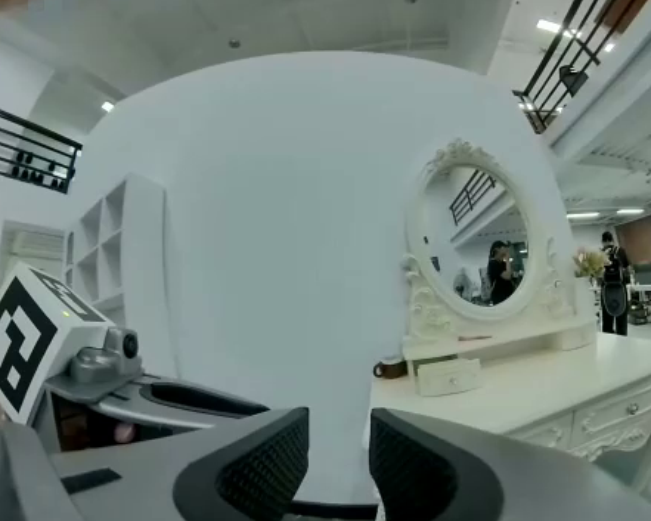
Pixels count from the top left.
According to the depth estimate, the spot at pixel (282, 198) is 0.972 metres from the camera.
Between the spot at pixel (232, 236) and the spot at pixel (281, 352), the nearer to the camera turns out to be the spot at pixel (281, 352).
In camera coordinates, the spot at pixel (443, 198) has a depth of 0.816 metres.
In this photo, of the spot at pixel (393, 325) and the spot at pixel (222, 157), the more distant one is the spot at pixel (222, 157).
